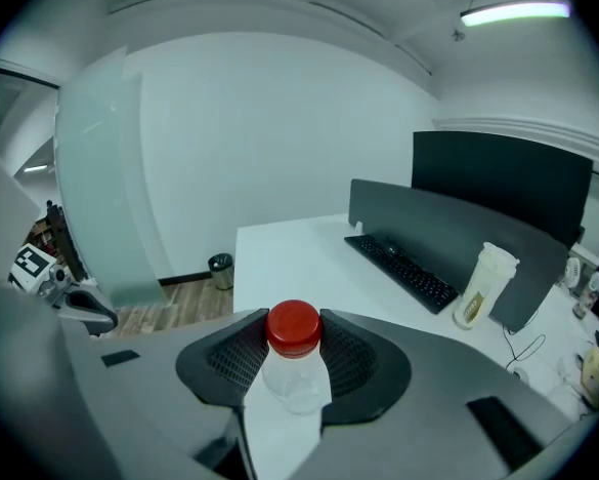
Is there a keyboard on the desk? Yes, a black keyboard is lying on the white desk.
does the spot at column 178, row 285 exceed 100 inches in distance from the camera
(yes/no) No
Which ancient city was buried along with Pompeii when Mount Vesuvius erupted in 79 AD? Herculaneum was also buried by the eruption of Mount Vesuvius in 79 AD.
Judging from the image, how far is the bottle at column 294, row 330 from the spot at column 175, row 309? About 66.3 inches
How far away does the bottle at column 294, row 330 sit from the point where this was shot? About 3.7 inches
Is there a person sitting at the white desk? No, nobody is.
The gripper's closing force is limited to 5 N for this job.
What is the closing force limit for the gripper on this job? The gripper's closing force is limited to 5 N.
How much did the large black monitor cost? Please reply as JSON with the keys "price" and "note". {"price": null, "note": "The photo can't show what the monitor cost."}
